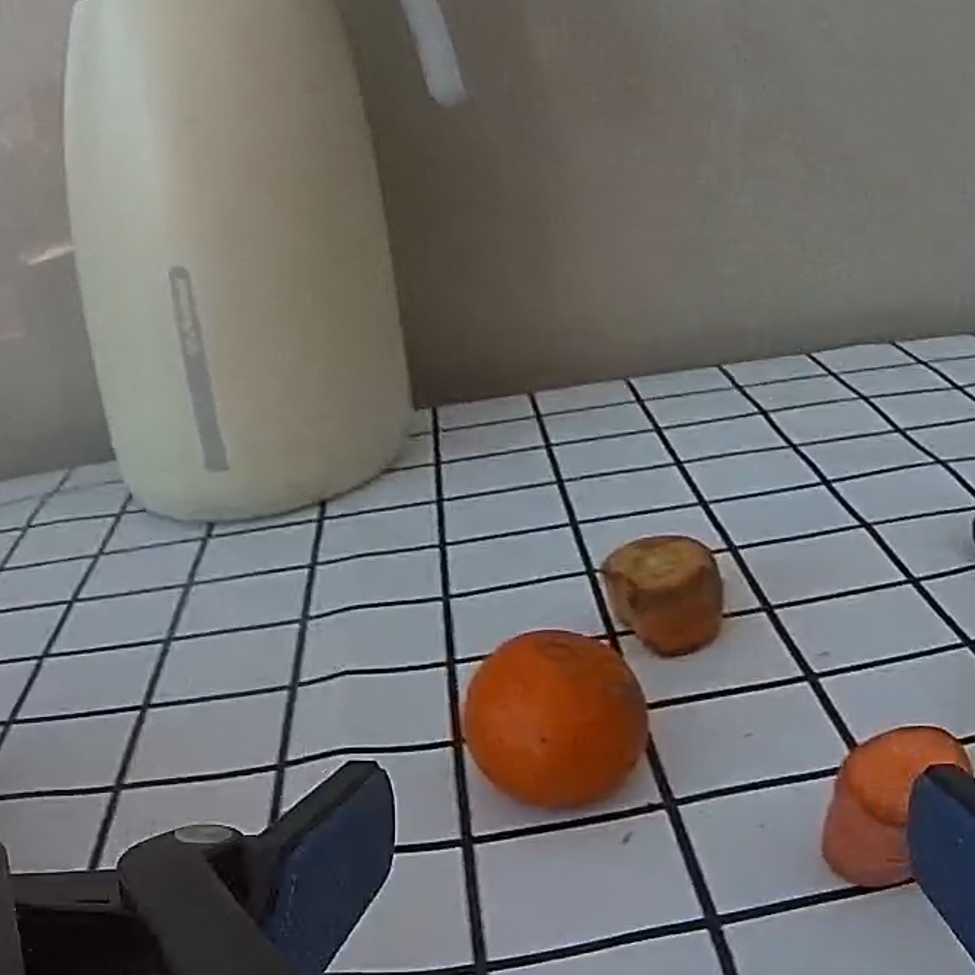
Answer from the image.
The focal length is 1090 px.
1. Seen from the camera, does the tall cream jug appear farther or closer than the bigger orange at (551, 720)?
farther
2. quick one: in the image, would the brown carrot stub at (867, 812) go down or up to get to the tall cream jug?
up
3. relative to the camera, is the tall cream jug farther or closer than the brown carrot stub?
farther
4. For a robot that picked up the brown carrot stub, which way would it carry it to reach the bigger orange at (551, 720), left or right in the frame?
left
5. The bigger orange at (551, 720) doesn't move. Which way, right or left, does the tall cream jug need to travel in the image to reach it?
right
